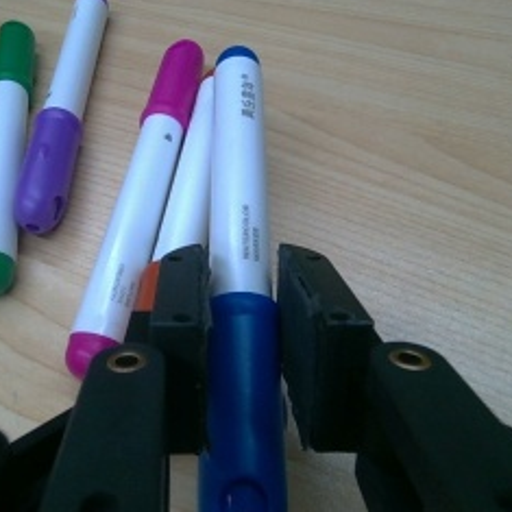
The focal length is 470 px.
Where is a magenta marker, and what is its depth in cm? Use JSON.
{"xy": [138, 194], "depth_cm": 13.4}
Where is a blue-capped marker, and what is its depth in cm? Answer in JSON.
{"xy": [240, 153], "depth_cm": 11.7}
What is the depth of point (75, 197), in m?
0.163
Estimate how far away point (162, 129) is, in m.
0.153
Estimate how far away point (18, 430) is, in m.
0.121
